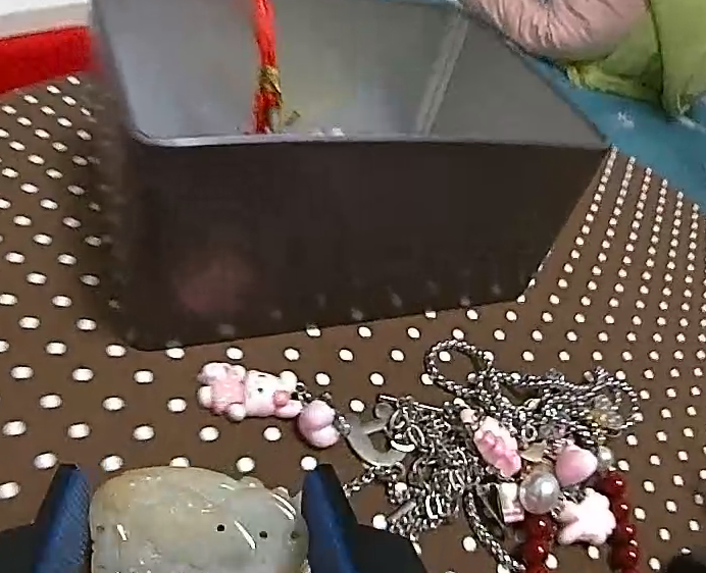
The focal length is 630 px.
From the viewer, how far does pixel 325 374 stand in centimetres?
17.6

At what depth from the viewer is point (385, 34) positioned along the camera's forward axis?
0.23 metres

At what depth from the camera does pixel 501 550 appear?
15.2cm

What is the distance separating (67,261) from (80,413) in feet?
0.18

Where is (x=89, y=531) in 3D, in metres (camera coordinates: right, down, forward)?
(-0.051, 0.049, 0.109)

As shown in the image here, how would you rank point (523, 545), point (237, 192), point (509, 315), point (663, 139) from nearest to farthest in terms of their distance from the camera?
point (237, 192) → point (523, 545) → point (509, 315) → point (663, 139)

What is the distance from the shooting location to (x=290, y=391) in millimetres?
161

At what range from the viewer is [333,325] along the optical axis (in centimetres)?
18.7

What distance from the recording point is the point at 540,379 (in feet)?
0.65

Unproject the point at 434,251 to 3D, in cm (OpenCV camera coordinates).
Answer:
(2.3, -1.0, 17.9)

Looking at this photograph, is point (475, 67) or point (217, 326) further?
point (475, 67)

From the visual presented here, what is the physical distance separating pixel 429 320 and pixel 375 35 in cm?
10.7

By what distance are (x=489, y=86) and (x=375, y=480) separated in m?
0.15

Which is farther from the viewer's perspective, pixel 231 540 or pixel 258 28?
pixel 258 28

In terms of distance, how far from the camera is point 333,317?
7.25 inches

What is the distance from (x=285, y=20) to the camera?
0.20 m

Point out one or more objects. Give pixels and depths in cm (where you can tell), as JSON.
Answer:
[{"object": "red cord", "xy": [265, 43]}, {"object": "dark metal box", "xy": [337, 237], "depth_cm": 15.7}, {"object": "red bead bracelet", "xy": [621, 542]}, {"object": "pale jade pendant", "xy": [183, 542], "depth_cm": 10.7}]

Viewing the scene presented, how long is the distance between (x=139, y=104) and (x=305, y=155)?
4.07 inches
